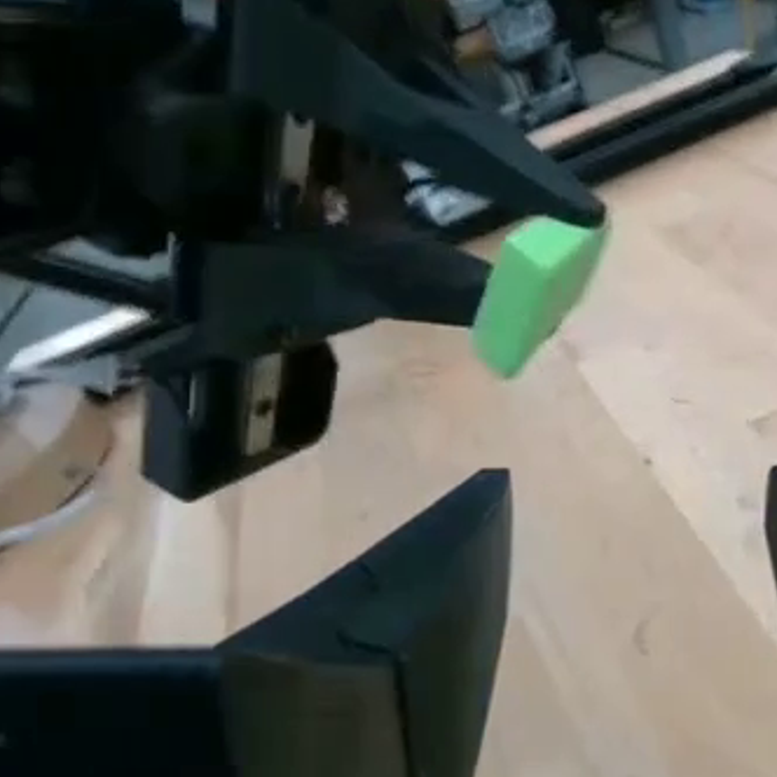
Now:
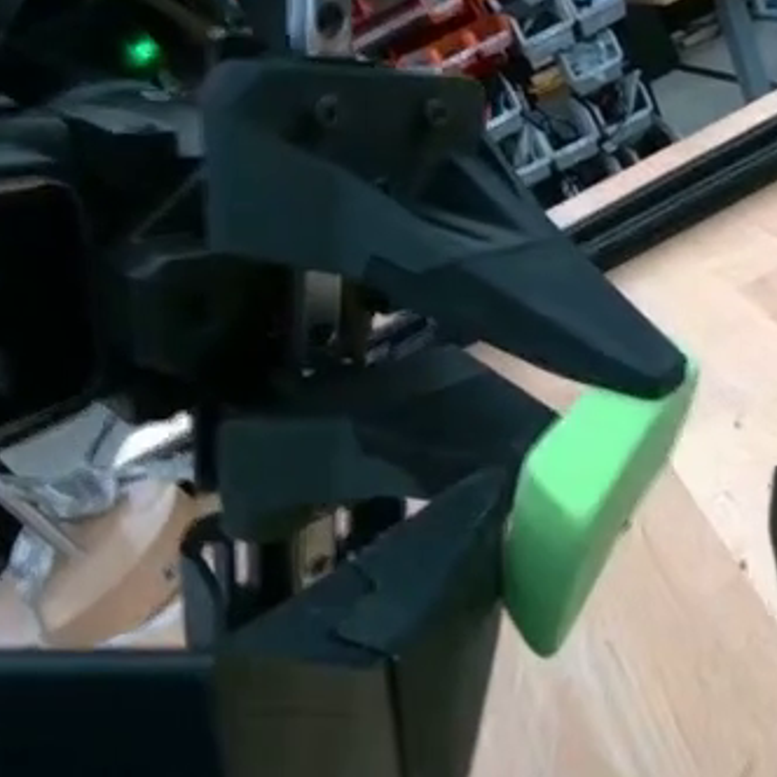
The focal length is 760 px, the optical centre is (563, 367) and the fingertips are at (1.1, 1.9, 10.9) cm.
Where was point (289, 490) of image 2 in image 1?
[268, 311]
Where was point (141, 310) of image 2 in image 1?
[155, 143]
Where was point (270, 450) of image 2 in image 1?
[258, 275]
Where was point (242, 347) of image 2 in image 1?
[229, 194]
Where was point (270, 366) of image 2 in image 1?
[249, 215]
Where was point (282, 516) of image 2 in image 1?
[252, 337]
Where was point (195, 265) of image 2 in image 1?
[206, 109]
